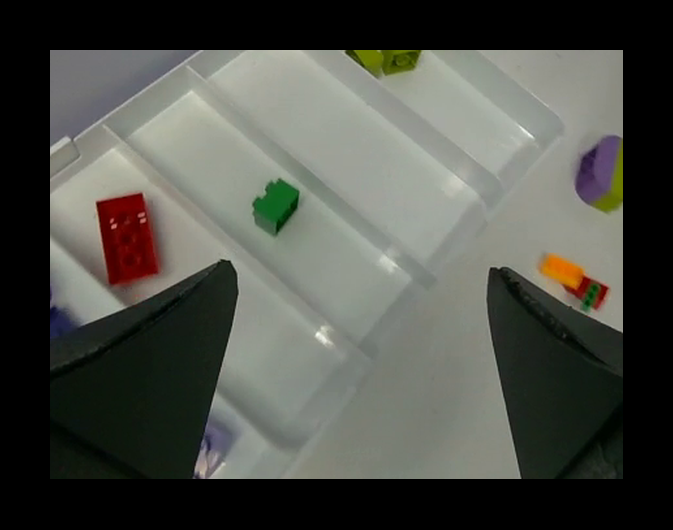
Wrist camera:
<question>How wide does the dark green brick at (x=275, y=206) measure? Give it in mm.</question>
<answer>26</answer>
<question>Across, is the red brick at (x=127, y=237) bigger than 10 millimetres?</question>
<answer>yep</answer>
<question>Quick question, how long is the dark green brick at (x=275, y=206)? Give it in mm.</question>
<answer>40</answer>
